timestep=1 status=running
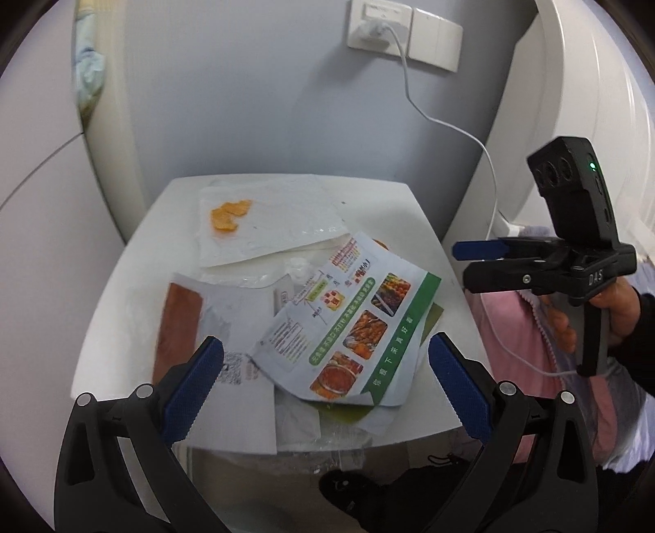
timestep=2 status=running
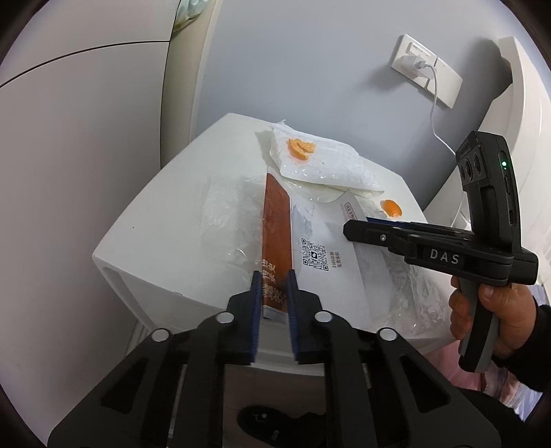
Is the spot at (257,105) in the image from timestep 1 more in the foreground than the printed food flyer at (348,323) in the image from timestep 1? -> no
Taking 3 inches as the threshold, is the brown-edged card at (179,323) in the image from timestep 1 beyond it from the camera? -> yes
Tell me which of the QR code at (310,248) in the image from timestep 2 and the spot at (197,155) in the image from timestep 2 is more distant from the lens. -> the spot at (197,155) in the image from timestep 2
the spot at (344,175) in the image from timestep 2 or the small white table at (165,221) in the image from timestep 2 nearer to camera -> the small white table at (165,221) in the image from timestep 2
